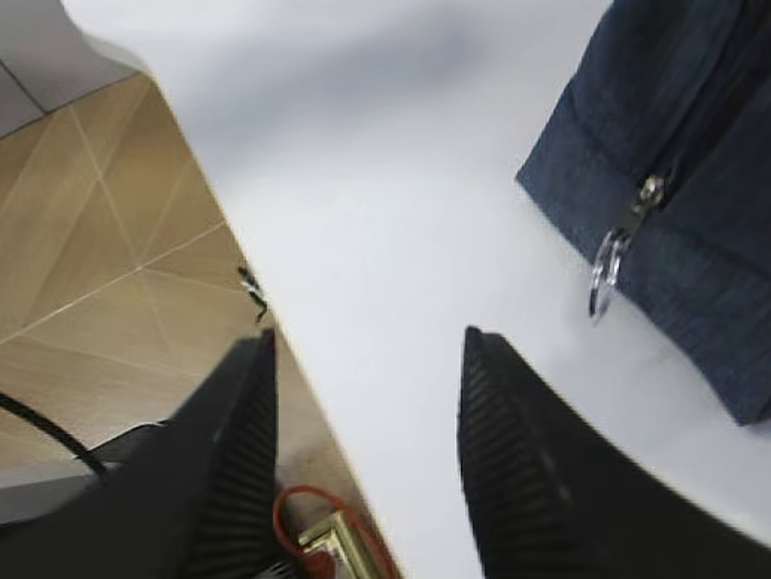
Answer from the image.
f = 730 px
gripper cam: up or down to line up with the bag @ (688, 160)? Tell me briefly.
Camera frame says up.

Looking at this frame, should the TCP go left to align with the bag @ (688, 160)? (yes/no)
no

how far till the fingertips are even with the bag @ (688, 160)
Use centimetres. Tell me briefly.
Roughly 7 centimeters ahead of the tips.

